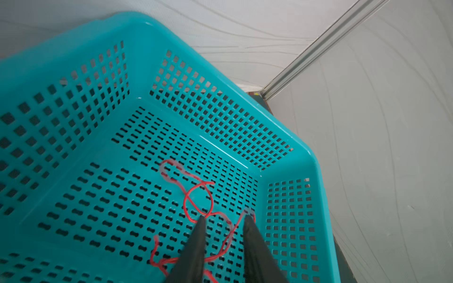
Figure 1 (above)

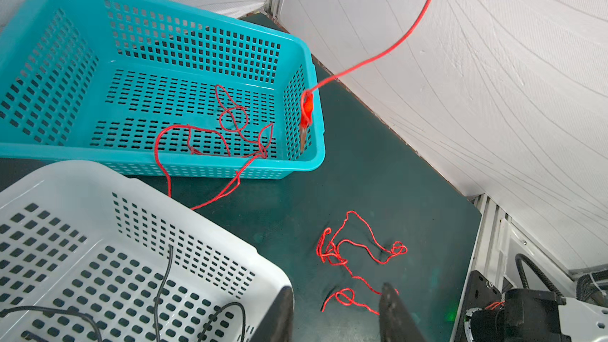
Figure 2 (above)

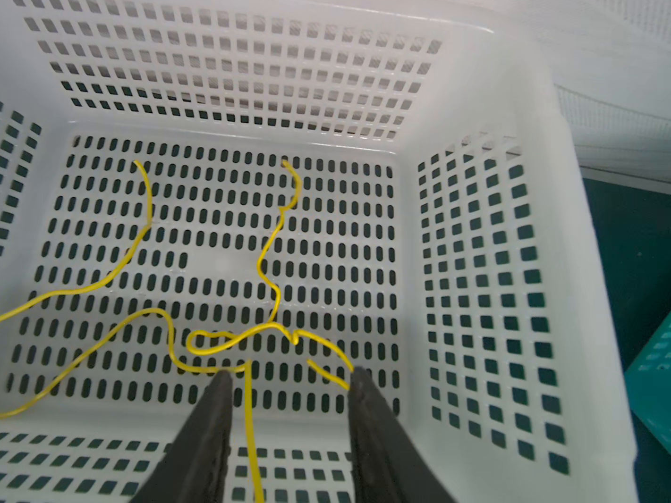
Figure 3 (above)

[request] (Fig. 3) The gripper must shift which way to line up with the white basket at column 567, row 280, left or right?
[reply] Right
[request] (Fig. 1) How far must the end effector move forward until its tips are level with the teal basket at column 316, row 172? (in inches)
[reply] Around 6.0 inches
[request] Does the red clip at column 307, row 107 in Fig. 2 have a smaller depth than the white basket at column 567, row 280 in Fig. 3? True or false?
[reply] False
